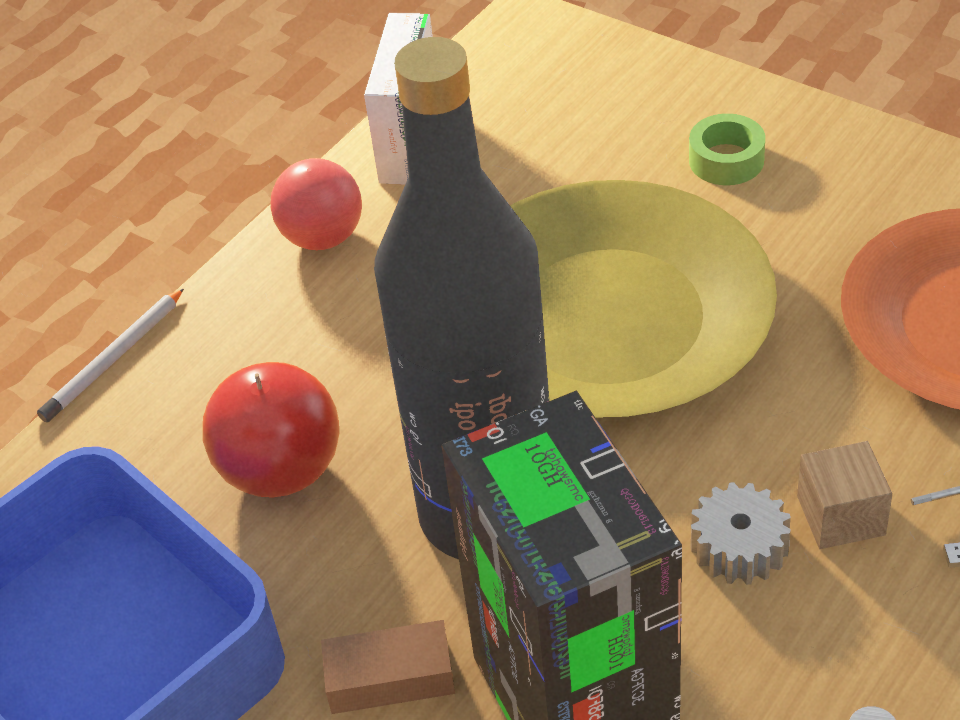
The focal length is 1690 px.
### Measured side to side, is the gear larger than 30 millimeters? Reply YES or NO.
YES

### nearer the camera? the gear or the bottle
the bottle

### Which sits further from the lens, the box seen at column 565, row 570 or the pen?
the pen

